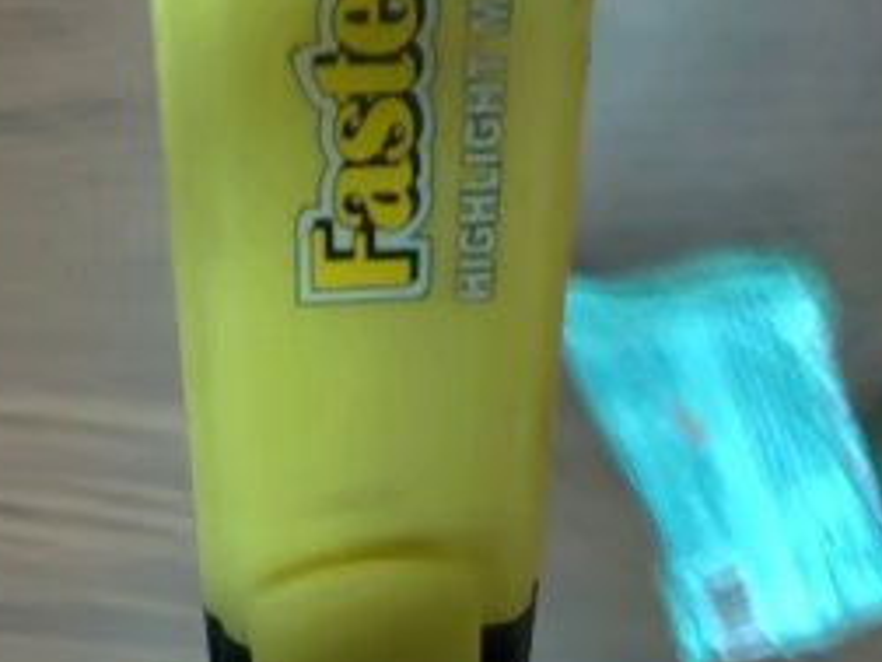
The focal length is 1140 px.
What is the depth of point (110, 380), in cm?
36.7
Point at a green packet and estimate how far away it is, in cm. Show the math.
Location: (701, 338)
Endpoints: (641, 495), (852, 419)
Size in pixels = sqrt((852 - 641)**2 + (495 - 419)**2) = 224 px
Real size ~ 6.1 cm
Depth = focal length * real size / size in pixels = 1140 * 6.1 / 224 = 31.0 cm
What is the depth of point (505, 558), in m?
0.079
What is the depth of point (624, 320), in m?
0.311
